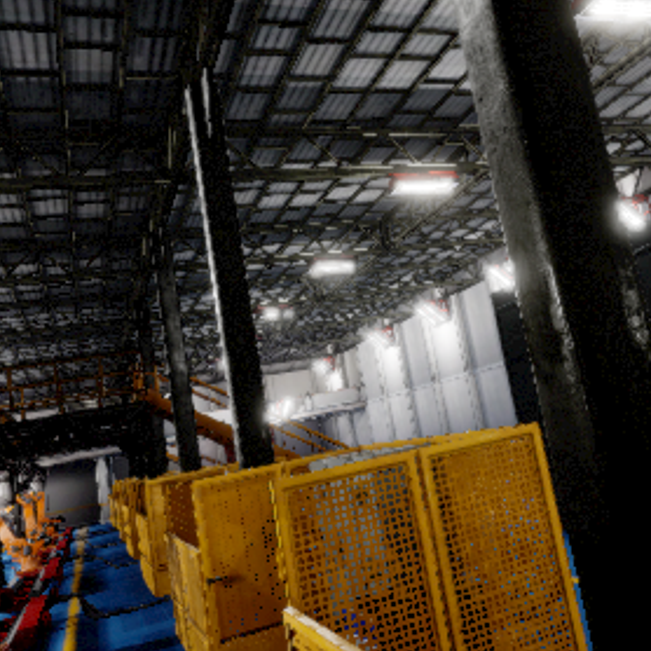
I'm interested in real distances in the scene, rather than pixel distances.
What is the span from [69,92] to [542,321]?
41.2ft

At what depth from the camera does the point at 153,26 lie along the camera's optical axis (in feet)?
39.5

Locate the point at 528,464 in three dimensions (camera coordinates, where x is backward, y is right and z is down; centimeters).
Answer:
(-535, 149, 99)

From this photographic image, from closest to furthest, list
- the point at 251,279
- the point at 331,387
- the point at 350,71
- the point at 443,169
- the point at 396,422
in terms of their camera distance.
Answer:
the point at 350,71
the point at 443,169
the point at 251,279
the point at 396,422
the point at 331,387

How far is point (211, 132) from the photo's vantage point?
11.4 m

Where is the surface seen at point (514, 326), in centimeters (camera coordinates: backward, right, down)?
(-1402, 367, -1)

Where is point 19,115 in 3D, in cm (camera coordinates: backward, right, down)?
(-1452, -547, -392)

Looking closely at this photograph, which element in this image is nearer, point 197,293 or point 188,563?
point 188,563

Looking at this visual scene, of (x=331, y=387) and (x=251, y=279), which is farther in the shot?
(x=331, y=387)

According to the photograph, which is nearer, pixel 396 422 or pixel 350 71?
pixel 350 71

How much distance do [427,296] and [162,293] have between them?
929 inches

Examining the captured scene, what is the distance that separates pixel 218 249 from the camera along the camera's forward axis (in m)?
11.2

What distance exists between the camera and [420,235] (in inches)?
1113

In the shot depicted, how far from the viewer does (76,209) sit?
65.7 ft

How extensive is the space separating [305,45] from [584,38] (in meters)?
5.59

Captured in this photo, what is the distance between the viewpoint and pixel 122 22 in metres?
11.8

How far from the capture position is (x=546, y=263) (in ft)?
10.6

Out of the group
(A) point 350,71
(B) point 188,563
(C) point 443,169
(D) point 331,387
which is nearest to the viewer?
(B) point 188,563

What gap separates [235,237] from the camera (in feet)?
37.0

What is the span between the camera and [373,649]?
4836mm

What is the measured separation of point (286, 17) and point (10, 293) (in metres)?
18.7

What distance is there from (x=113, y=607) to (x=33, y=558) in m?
7.68

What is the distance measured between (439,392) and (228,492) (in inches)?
1260
